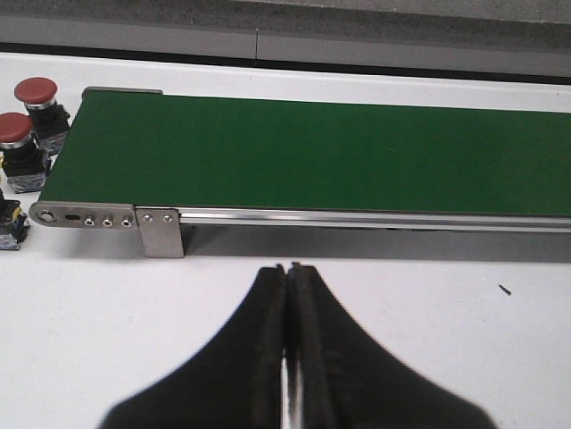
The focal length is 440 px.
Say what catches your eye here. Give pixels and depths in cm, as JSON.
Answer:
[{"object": "green belt", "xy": [313, 152], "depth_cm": 41.2}]

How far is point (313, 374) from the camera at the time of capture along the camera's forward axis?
72 mm

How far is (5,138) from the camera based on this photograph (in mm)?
381

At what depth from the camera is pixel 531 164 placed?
427mm

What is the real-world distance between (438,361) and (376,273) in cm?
9.0

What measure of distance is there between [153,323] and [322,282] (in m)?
0.29

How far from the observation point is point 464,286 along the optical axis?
411 mm

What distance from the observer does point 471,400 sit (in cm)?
33.0

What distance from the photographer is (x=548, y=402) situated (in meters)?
0.35

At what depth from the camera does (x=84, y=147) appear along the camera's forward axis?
389mm

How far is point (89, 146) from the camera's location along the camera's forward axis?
15.41 inches

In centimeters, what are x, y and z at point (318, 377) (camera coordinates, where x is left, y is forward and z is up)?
(-0.5, 7.0, -2.9)

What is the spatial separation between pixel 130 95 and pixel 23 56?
0.824ft

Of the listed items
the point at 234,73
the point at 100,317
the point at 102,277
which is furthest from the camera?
the point at 234,73

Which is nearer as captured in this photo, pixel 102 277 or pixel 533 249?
pixel 102 277

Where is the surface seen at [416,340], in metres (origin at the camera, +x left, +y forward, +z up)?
(-0.110, 0.372, -0.123)

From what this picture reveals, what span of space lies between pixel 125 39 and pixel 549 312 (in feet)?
1.92

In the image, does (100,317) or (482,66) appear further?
(482,66)
